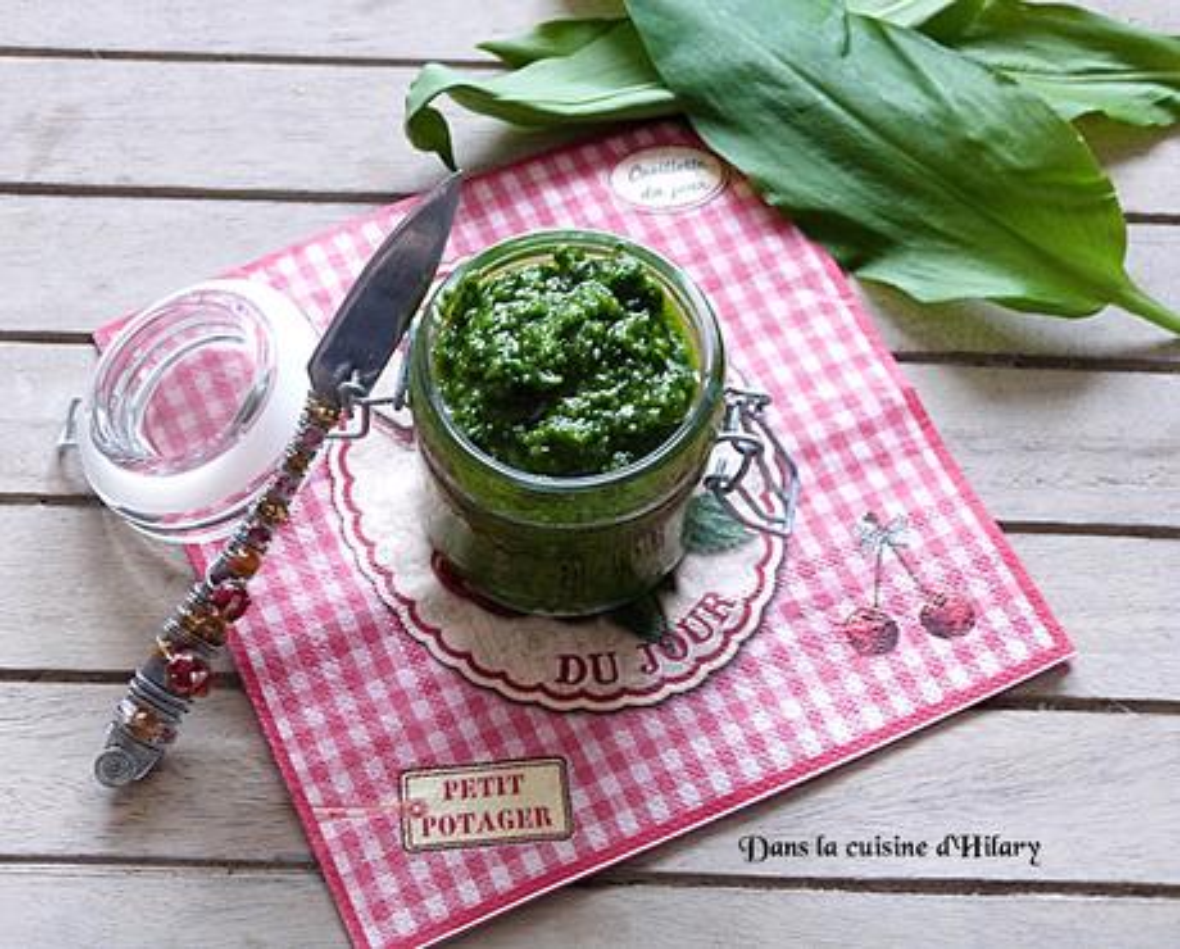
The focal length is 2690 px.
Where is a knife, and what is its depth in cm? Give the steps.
Pixel: (260, 524)
Edges: (111, 786), (455, 175)
Apparent span = sqrt((455 - 111)**2 + (786 - 175)**2) = 701 px
Actual span ~ 16.9 cm
Distance = focal length * actual span / apparent span = 2690 * 16.9 / 701 = 64.9 cm
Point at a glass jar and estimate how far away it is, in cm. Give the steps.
Pixel: (563, 514)
Edges: (537, 611), (604, 237)
Apparent span = sqrt((604 - 537)**2 + (611 - 237)**2) = 380 px
Actual span ~ 8.9 cm
Distance = focal length * actual span / apparent span = 2690 * 8.9 / 380 = 63.0 cm
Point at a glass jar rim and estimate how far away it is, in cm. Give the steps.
Pixel: (547, 247)
Edges: (414, 334), (724, 362)
Apparent span = sqrt((724 - 414)**2 + (362 - 334)**2) = 311 px
Actual span ~ 7.4 cm
Distance = focal length * actual span / apparent span = 2690 * 7.4 / 311 = 64.0 cm
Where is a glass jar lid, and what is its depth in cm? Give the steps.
Pixel: (196, 406)
Edges: (126, 519), (268, 285)
Apparent span = sqrt((268 - 126)**2 + (519 - 285)**2) = 274 px
Actual span ~ 6.9 cm
Distance = focal length * actual span / apparent span = 2690 * 6.9 / 274 = 67.7 cm
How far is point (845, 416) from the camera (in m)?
0.697
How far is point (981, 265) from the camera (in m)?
0.704
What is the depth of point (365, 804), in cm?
64.9
